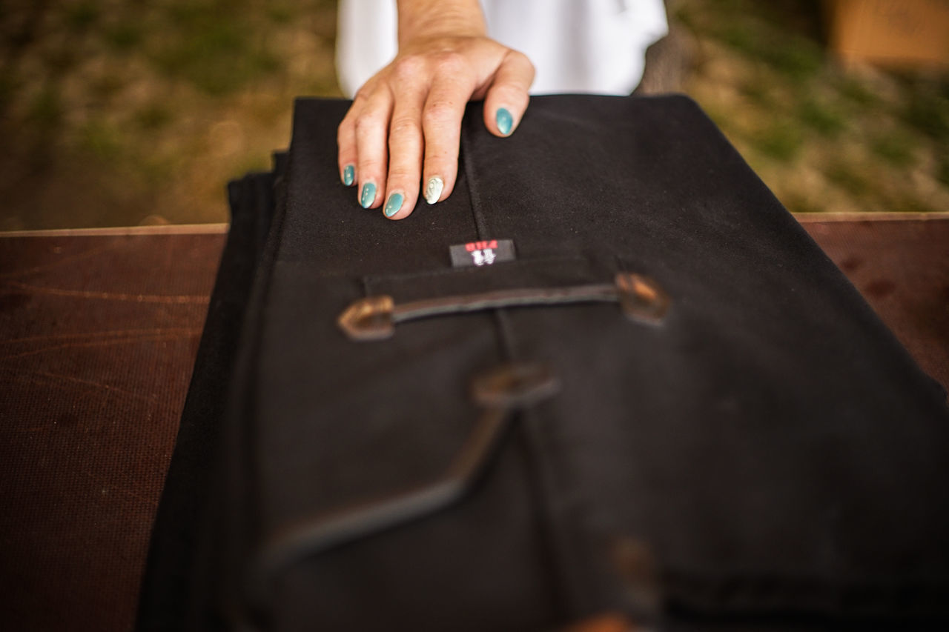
### Check whether point 789,530 lies at a greater depth than the leather handle located at 619,293.
no

### Check whether point 618,197 lies at a greater depth than point 649,327.
yes

### Check whether the black label tag lies at a greater depth than point 541,527.
yes

### How far are the leather handle located at 619,293 and the black label tag located at 482,253 from each other? Give it in mm.
around 78 millimeters

